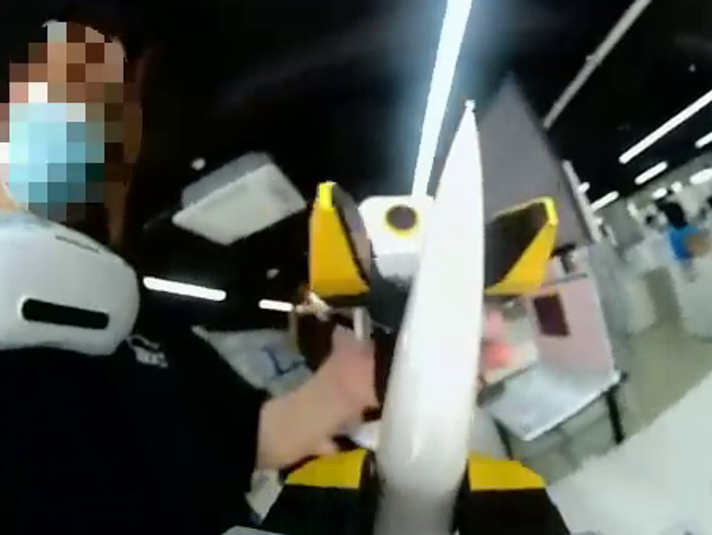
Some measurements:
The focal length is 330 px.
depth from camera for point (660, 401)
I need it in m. About 1.404 meters
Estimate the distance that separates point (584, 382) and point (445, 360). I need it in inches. About 27.9 inches
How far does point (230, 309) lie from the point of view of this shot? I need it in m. About 5.711 meters
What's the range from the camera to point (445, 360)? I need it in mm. About 97 millimeters
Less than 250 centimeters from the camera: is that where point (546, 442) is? Yes
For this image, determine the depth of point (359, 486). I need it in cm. About 7.9 centimeters
